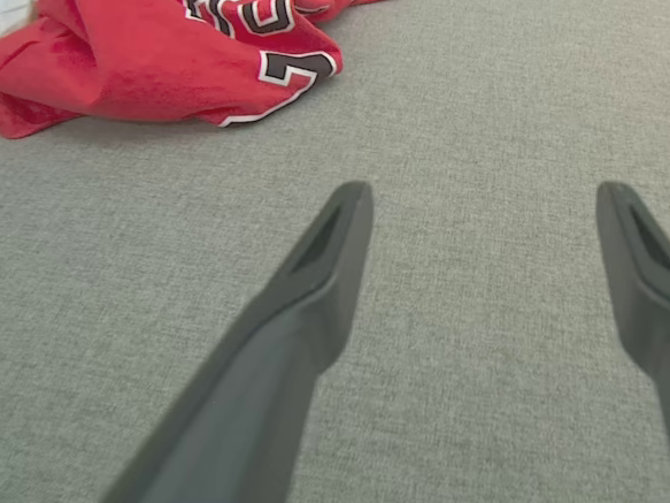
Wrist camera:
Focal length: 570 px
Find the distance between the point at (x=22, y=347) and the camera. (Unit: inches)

It's 8.5 inches away.

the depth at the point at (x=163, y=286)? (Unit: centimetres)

Roughly 22.4 centimetres.

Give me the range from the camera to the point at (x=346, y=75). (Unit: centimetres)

That's 29.7 centimetres.

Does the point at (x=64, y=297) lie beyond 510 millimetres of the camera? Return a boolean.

False

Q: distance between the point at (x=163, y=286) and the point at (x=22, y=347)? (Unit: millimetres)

They're about 47 millimetres apart.

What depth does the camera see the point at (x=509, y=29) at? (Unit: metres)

0.321 metres from the camera.

